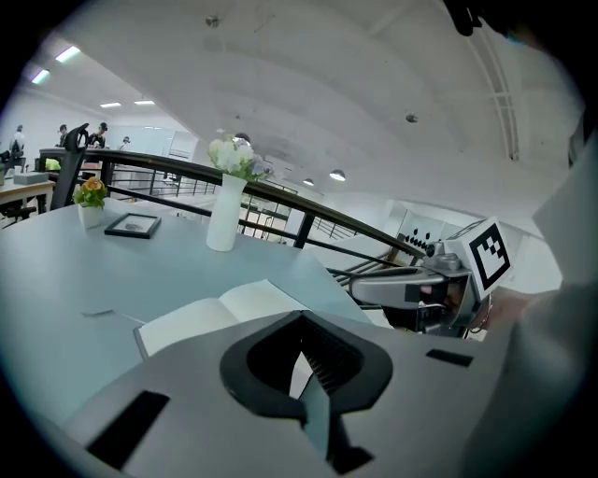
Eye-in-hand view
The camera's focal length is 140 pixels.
Quick check: how far is the notebook @ <220, 314> from the spot at <410, 136>?
a. 4.01m
b. 6.63m
a. 4.01m
Please identify which of the spot at <254, 118> and the notebook @ <220, 314> is nearest the camera.
a. the spot at <254, 118>
b. the notebook @ <220, 314>
b. the notebook @ <220, 314>
If I'm looking through this camera, how far away is the spot at <396, 235>?
a. 1.90m
b. 3.78m
b. 3.78m
What's the distance from my viewpoint to the spot at <355, 134>?
a. 5.14m
b. 2.85m
c. 9.30m
d. 16.81m
b. 2.85m
How far away from the viewer does the spot at <351, 113> sit?
a. 4.99m
b. 2.30m
b. 2.30m
Looking at this photo, what's the depth of the spot at <318, 128>?
a. 5.88m
b. 3.02m
b. 3.02m
what is distance of the spot at <410, 136> to the camera
a. 0.58m
b. 4.15m
c. 1.12m
d. 2.16m
d. 2.16m
Camera-to-spot at <345, 114> range?
a. 2.39m
b. 4.67m
c. 0.62m
d. 1.22m
a. 2.39m
